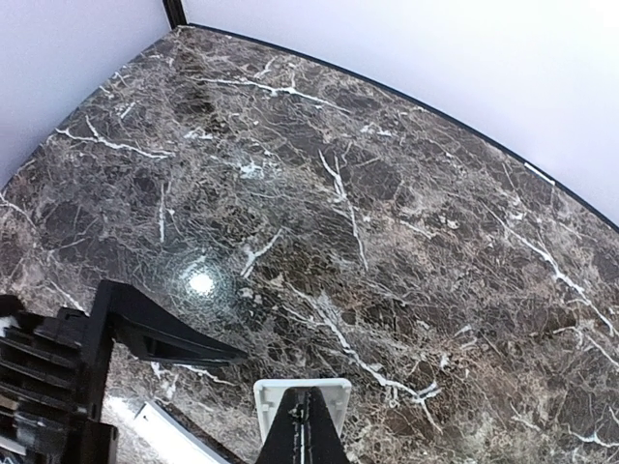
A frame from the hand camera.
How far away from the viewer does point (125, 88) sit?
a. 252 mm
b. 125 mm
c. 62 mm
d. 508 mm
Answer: d
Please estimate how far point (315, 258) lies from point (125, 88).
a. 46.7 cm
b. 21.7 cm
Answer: a
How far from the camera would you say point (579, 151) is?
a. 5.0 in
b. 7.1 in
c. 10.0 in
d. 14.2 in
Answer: d
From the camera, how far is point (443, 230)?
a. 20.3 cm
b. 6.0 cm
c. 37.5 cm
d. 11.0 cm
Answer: c
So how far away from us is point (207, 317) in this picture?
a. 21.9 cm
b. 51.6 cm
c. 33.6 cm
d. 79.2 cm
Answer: c
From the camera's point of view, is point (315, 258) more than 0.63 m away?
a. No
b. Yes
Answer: a
